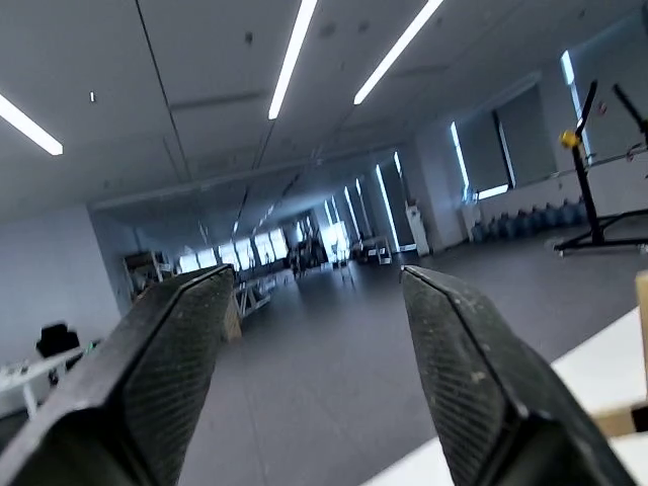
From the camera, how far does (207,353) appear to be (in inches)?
3.22

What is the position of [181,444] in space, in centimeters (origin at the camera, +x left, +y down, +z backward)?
(3.1, 4.1, -6.7)

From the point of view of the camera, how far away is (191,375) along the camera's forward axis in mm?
73

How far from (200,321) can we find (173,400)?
0.76 inches

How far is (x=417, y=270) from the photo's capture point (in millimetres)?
88

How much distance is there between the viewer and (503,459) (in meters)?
0.051

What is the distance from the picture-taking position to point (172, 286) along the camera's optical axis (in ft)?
0.239

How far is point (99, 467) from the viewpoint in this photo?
0.050 meters

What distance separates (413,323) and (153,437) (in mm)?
66

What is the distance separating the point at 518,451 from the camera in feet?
0.161

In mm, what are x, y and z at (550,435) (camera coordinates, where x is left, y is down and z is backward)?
(-33, 26, -45)

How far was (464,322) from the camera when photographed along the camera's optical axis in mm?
62

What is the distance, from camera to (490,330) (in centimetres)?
6.0

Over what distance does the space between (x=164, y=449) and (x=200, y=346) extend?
23 millimetres

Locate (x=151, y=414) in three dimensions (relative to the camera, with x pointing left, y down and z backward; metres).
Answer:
(0.032, 0.029, -0.058)

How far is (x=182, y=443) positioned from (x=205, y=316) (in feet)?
0.094
